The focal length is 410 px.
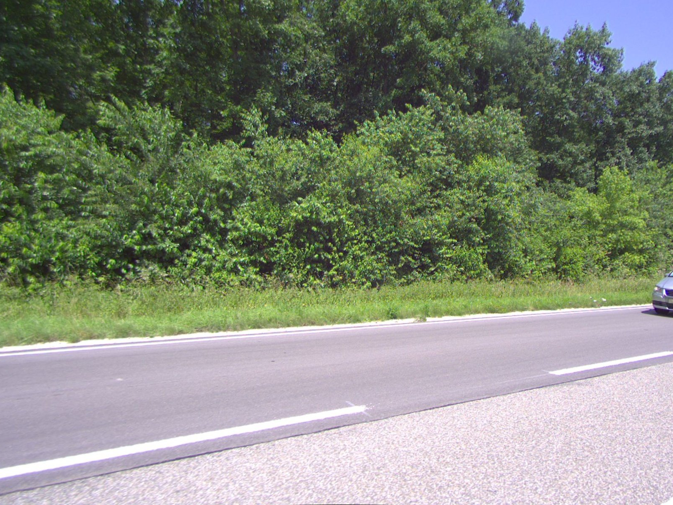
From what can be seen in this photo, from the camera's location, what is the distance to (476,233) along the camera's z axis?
16697mm

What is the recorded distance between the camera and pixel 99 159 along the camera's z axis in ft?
31.9

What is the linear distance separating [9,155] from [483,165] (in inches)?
613

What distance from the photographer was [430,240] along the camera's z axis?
605 inches

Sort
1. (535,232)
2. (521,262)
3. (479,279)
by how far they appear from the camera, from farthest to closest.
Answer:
(535,232), (521,262), (479,279)

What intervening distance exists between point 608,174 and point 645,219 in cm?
366

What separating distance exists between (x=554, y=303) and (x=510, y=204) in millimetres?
4982

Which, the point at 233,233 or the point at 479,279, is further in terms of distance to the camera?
the point at 479,279

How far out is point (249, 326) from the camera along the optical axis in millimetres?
8432

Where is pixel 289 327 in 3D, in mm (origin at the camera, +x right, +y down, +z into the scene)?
(-967, 1483, 8534)

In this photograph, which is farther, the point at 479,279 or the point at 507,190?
the point at 507,190

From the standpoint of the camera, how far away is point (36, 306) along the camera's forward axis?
8.78 m

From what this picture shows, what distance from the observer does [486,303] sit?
457 inches

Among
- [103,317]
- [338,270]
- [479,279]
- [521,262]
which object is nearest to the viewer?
[103,317]

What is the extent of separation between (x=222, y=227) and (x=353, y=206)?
434 cm

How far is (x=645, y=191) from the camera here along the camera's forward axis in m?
23.3

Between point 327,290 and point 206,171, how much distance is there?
4.74m

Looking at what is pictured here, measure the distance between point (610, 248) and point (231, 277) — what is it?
2100 centimetres

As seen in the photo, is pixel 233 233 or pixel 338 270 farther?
pixel 338 270

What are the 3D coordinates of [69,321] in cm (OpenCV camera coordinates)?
(-475, 118, 746)

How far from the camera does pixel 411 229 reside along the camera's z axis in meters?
15.7

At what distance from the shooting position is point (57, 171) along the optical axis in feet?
36.2

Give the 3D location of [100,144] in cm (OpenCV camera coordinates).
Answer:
(-674, -296, 1198)
